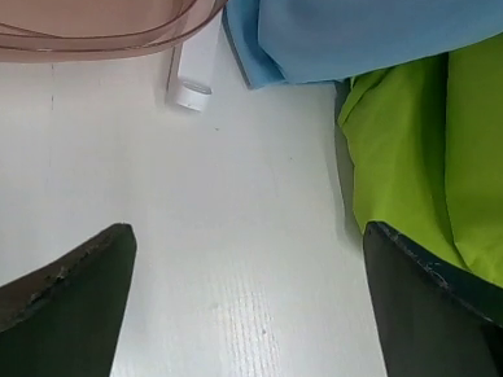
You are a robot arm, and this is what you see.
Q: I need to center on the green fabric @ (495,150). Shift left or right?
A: Right
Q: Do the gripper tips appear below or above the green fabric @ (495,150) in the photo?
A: Below
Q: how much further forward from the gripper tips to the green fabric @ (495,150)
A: 0.153 metres
